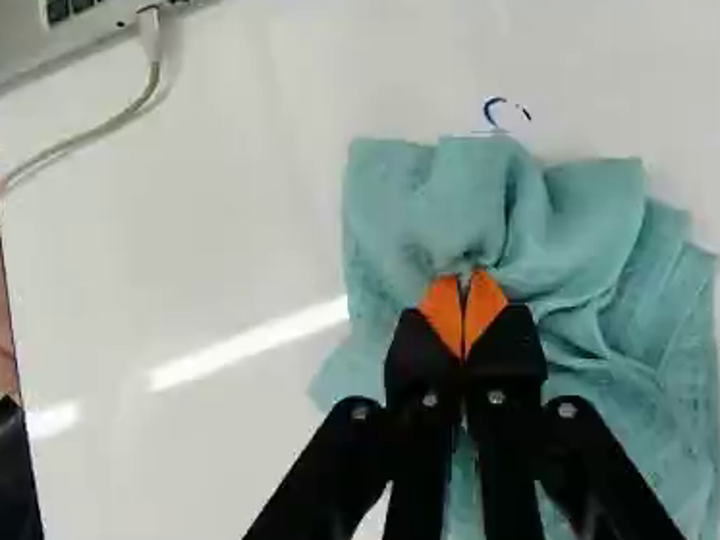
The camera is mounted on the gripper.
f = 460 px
Q1. what depth is the towel at (x=595, y=240) at
Tell me briefly.
A1. Close to 6.8 inches.

Q2. The spot at (x=275, y=253) is how far from the camera? Tell me briefly.
A2. About 10.2 inches from the camera.

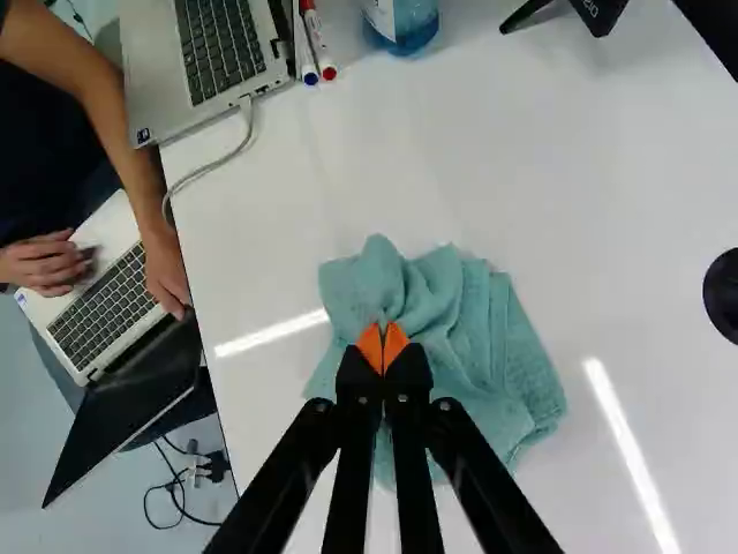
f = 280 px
Q3. what depth is the green towel at (x=480, y=330) at
Tell me briefly.
A3. Close to 9.2 inches.

Q4. The laptop at (x=213, y=59) is how far from the camera? Tell me briefly.
A4. About 13.0 inches from the camera.

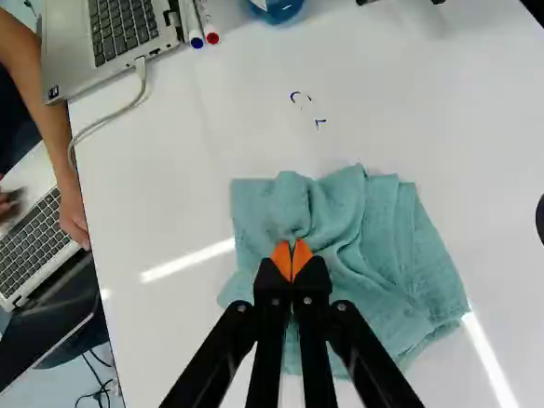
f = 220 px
Q5. what depth is the bottle at (x=278, y=1) at
Tell me briefly.
A5. Close to 10.5 inches.

Q6. The green towel at (x=392, y=251) is how far from the camera? Tell me briefly.
A6. About 7.3 inches from the camera.

